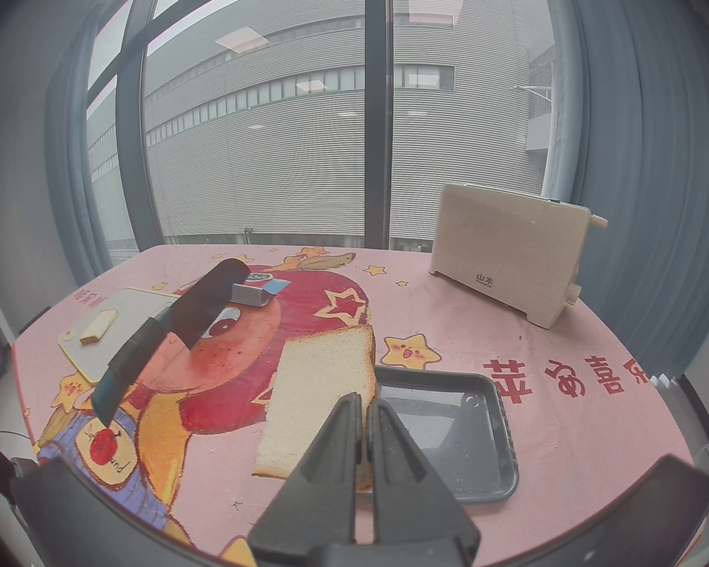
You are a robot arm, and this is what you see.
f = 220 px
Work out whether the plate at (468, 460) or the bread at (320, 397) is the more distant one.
The plate lies farther out.
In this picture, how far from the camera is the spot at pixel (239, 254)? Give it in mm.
Maybe 507 millimeters.
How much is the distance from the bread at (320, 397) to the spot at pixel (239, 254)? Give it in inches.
Approximately 20.0 inches.
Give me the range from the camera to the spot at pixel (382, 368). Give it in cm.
18.9 centimeters.
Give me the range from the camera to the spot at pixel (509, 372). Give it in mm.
It's 187 millimeters away.
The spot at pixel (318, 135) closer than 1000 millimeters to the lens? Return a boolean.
true
